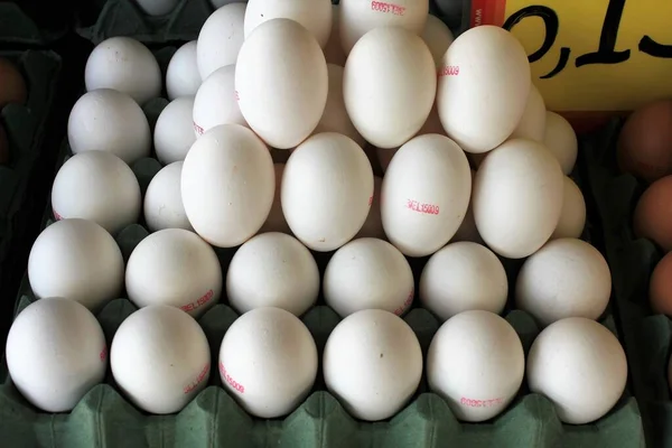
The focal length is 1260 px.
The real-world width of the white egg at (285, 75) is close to 4.1cm.
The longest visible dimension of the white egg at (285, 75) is 5.8cm.
